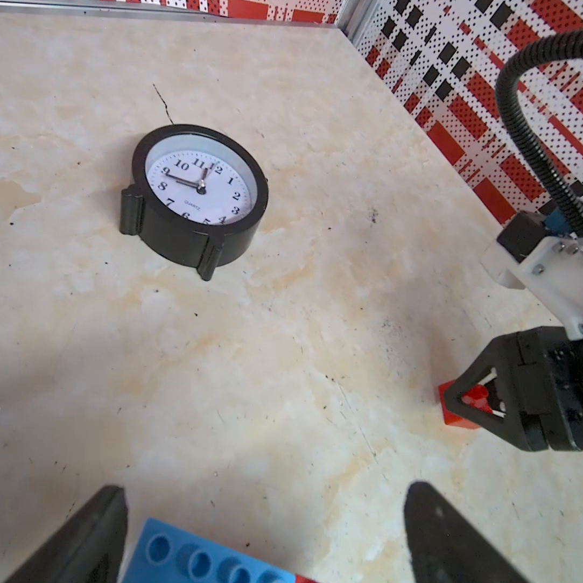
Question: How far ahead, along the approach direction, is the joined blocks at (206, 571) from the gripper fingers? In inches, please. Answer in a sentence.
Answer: The along-axis distance from the fingertips to the joined blocks at (206, 571) works out to 0.6in.

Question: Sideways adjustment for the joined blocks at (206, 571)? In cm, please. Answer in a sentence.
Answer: To line the gripper up with the joined blocks at (206, 571), it needs to move 2.1cm left.

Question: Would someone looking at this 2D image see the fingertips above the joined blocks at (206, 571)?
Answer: Yes.

